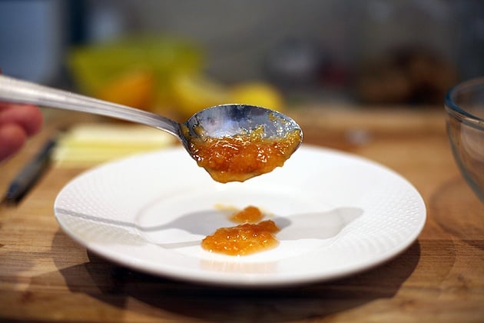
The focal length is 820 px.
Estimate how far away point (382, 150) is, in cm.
58.9
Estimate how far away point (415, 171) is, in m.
0.542
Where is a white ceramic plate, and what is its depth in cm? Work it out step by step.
Location: (193, 207)
Endpoints: (54, 210), (423, 219)
Apparent span = sqrt((423 - 54)^2 + (219 - 210)^2) = 369 px
Real span ≈ 19.8 cm
Distance from the camera = focal length * real span / apparent span = 820 * 19.8 / 369 = 44.0 cm
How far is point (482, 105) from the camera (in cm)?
52.1
